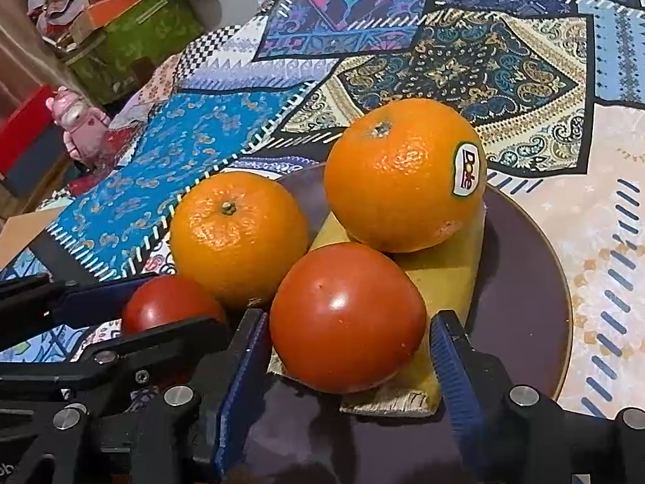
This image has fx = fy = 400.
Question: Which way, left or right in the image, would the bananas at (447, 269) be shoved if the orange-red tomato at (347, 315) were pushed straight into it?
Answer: right

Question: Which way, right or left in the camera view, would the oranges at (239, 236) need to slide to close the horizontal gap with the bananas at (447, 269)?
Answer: right

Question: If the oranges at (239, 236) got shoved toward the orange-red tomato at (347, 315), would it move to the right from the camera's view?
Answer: yes

